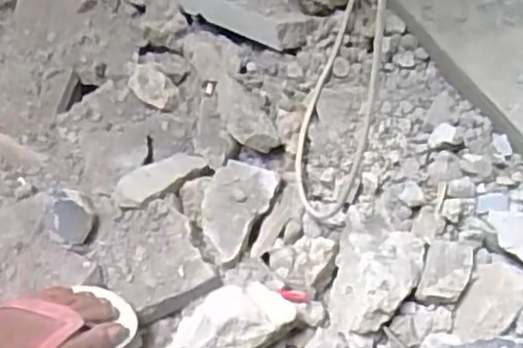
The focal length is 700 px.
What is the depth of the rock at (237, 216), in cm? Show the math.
Edge pixels: (273, 171), (216, 261)
Real span ≈ 13.6 cm
Span in pixels = √((273 - 216)² + (261 - 171)²) = 107 px
Depth = focal length · real span / span in pixels = 700 · 13.6 / 107 = 89.0 cm
